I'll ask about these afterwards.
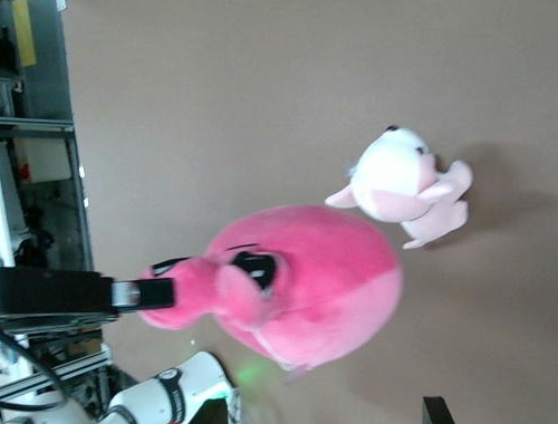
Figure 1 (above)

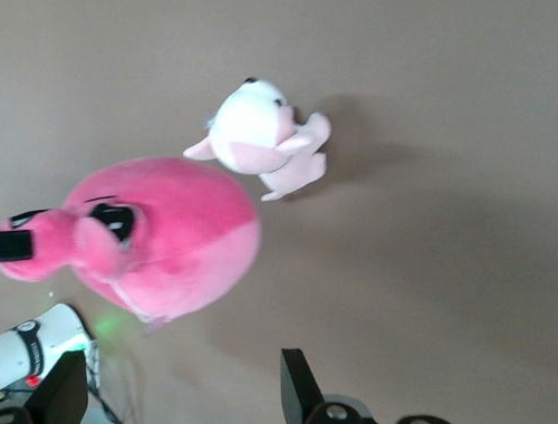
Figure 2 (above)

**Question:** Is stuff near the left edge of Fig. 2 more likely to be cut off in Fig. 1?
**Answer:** no

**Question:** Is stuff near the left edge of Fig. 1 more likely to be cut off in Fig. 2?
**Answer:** yes

